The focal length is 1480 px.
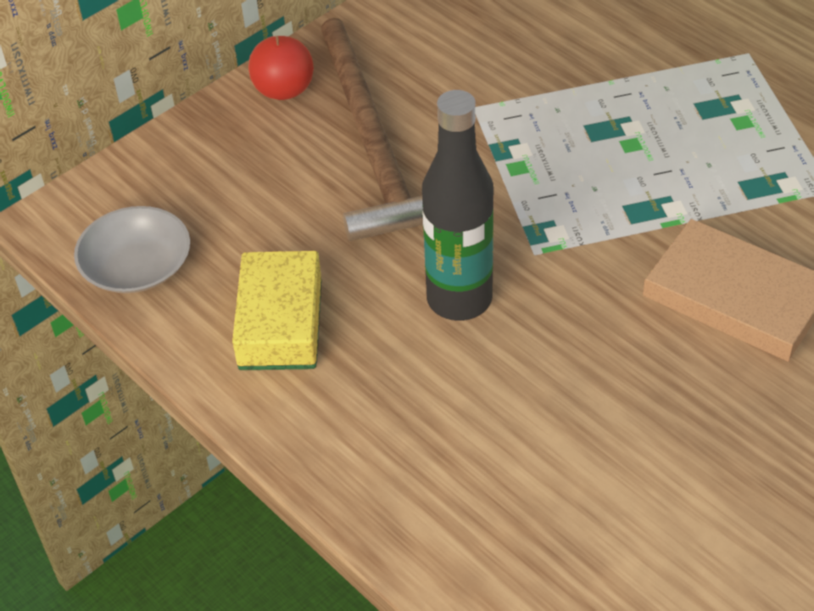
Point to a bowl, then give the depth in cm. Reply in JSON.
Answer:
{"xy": [131, 249], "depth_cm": 138.5}

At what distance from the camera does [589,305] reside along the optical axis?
1.325 m

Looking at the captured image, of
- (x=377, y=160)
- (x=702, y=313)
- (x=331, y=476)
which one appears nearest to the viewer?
(x=331, y=476)

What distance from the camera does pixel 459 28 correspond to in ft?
5.192

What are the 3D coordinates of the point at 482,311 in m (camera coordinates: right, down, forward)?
(0.068, 0.005, 1.321)

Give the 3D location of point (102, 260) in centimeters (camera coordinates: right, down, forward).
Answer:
(-28.3, -4.1, 137.5)

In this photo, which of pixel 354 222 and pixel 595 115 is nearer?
pixel 354 222

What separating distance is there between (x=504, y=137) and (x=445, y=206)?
0.279m

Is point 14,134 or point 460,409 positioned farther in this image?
point 14,134

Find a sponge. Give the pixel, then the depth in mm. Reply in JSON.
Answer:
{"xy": [277, 311], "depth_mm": 1282}

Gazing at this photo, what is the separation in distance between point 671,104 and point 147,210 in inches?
20.94

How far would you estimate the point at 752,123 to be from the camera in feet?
4.821

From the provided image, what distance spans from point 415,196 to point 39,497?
2.835 feet

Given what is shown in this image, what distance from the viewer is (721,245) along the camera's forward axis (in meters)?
1.334

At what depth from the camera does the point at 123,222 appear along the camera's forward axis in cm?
139.2

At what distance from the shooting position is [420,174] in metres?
1.441

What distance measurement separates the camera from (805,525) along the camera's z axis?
116.9 centimetres

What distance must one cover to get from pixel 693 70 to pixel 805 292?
0.330 meters

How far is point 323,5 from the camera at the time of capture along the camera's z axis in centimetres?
187.4
